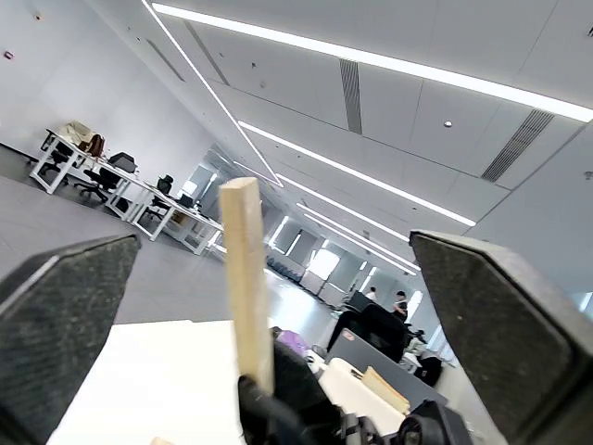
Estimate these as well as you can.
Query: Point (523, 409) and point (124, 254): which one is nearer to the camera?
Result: point (523, 409)
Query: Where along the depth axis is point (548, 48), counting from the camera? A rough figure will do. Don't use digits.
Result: one thousand five hundred fifty millimetres
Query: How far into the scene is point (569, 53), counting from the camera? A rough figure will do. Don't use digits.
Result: one thousand five hundred two millimetres
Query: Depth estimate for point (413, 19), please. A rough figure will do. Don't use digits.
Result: one thousand eight hundred millimetres
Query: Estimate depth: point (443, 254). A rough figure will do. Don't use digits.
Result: eighty-two millimetres
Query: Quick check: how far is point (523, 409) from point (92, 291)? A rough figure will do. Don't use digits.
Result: one hundred nine millimetres
